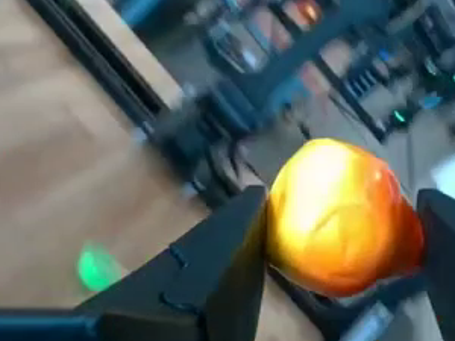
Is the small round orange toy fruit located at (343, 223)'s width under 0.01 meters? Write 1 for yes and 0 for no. 0
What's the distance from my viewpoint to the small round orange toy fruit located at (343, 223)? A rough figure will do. 0.08 meters.
